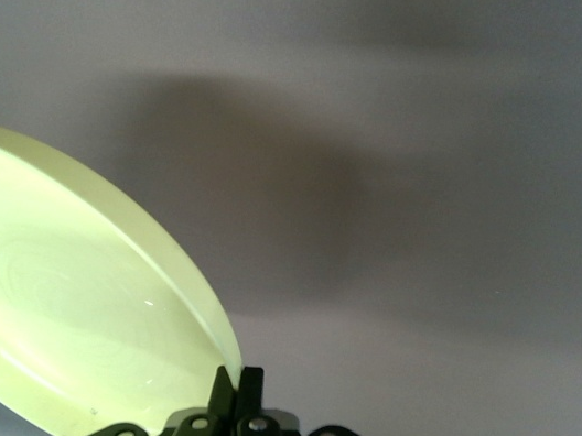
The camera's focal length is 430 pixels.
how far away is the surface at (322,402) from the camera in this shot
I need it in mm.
about 387 mm
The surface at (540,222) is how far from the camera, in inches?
about 10.1 in
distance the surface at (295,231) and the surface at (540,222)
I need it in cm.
about 15.0 cm
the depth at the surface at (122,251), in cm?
about 15.2 cm
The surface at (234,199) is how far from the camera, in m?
about 0.300 m
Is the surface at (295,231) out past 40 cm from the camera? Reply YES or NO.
NO
